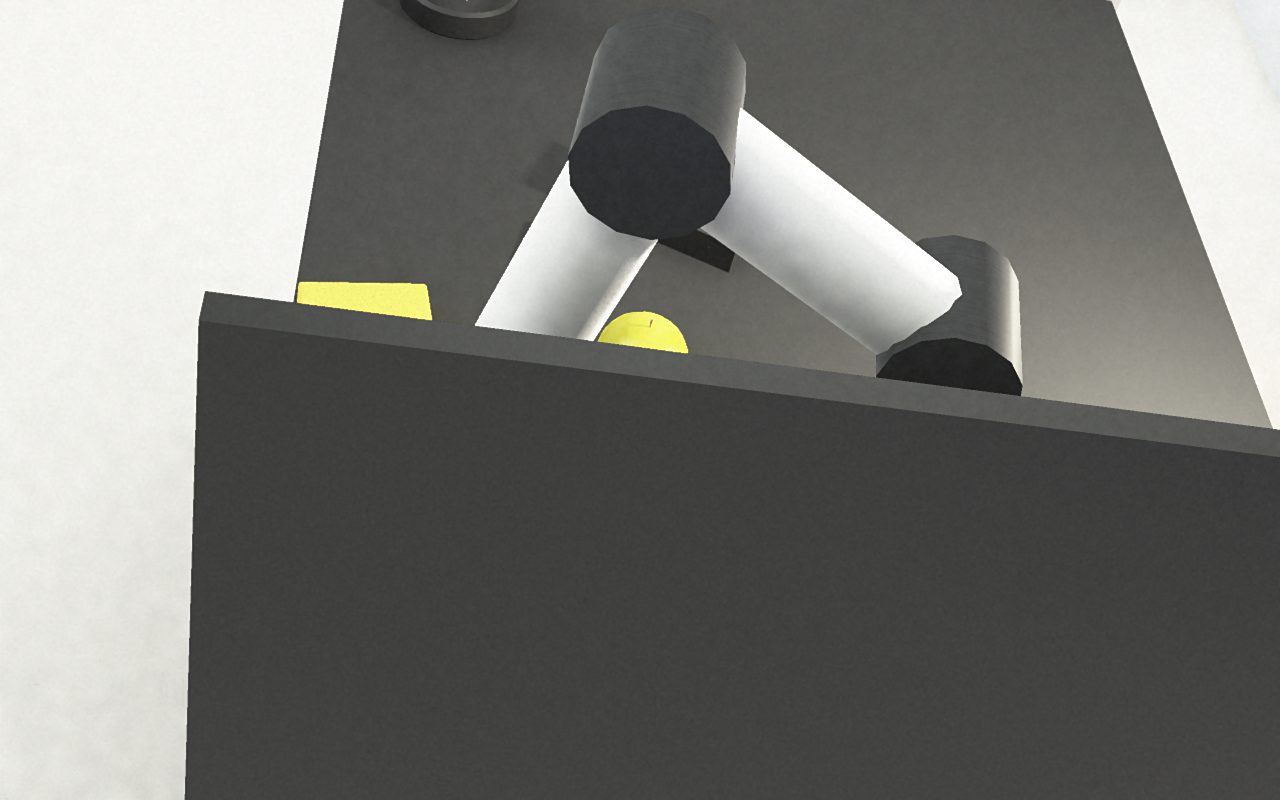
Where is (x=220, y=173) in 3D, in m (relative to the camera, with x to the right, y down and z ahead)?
(-0.684, -0.370, 2.817)

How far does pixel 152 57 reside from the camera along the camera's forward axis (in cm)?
298.7

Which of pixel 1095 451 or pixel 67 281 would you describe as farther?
pixel 67 281

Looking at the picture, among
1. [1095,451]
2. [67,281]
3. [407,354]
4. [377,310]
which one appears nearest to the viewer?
[407,354]

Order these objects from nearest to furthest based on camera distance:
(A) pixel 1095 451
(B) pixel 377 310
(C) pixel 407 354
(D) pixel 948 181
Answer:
(C) pixel 407 354
(A) pixel 1095 451
(B) pixel 377 310
(D) pixel 948 181

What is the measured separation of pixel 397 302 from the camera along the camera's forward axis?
60.22 inches

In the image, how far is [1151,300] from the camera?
70.85 inches

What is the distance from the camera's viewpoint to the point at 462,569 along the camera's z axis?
92.9 cm

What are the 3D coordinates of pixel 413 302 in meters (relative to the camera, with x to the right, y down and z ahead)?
(-0.201, -0.087, 1.534)

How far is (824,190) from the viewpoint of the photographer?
979mm

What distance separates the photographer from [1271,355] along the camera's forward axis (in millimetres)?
3050

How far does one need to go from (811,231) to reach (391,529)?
28.8cm

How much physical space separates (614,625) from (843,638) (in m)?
0.131

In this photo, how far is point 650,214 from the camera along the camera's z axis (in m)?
0.939

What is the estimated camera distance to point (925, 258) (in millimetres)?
1030

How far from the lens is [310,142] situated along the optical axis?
2.917 meters

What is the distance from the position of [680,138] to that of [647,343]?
0.598 m

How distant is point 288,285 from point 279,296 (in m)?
0.029

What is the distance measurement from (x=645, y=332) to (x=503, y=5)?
543mm

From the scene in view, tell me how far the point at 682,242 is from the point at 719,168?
2.555ft

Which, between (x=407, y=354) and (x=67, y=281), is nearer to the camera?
(x=407, y=354)

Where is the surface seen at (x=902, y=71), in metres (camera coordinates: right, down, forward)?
(0.304, -0.381, 2.001)
